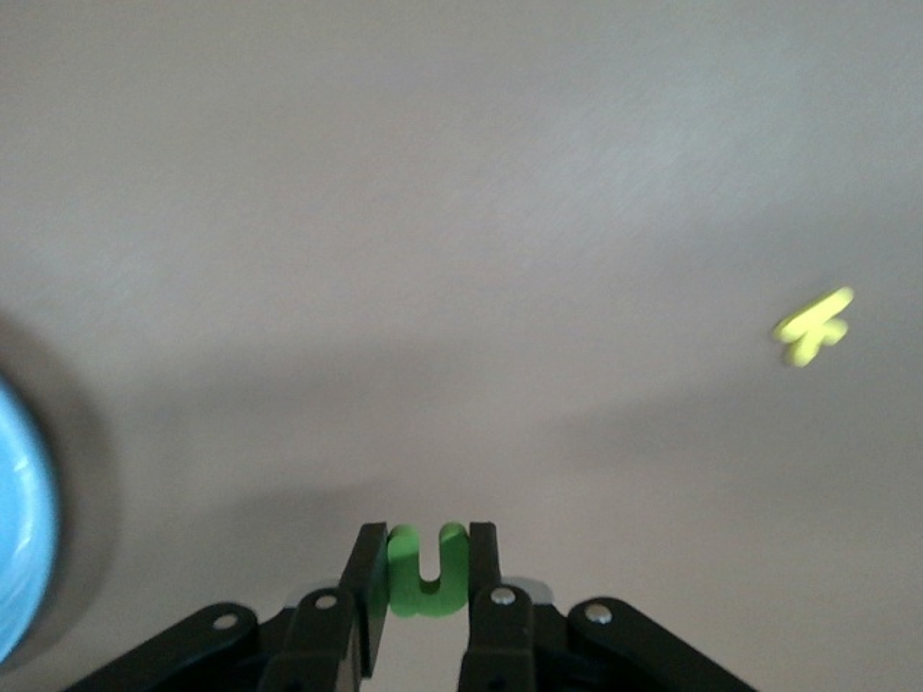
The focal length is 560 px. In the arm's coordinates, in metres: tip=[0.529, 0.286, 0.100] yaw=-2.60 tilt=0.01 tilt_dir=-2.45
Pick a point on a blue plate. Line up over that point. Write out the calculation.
Blue plate: at (26, 479)
Spot straight below the gripper: (427, 551)
Gap right in the image ~ -0.186 m
Gap up in the image ~ -0.006 m (as if seen from straight overhead; perspective puts the point's pixel above the landing spot)
Image right, in the arm's axes = (cos(yaw), sin(yaw)) = (cos(-2.60), sin(-2.60)) = (-0.857, -0.516)
Image up, in the arm's axes = (-sin(yaw), cos(yaw)) = (0.516, -0.857)
Move = gap right * image right + gap up * image up = -0.186 * (-0.857, -0.516) + (-0.006) * (0.516, -0.857) = (0.156, 0.101) m
Goal = tip + move = (0.529, 0.286) + (0.156, 0.101) = (0.685, 0.387) m
Length of the move = sqrt(0.156**2 + 0.101**2) = 0.186 m
Lined up before moving (within 0.02 m)? 0.186 >= 0.02, so no
